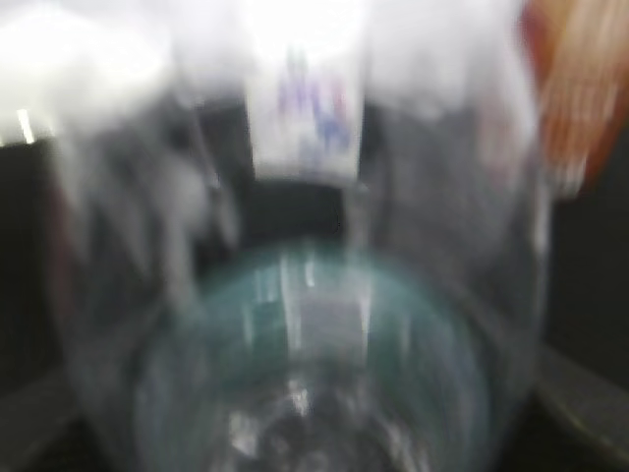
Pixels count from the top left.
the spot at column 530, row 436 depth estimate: 7.2 cm.
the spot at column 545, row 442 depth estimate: 6.7 cm.
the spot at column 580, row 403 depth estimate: 6.8 cm.
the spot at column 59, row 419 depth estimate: 7.0 cm.
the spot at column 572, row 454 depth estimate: 6.0 cm.
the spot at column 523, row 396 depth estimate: 7.4 cm.
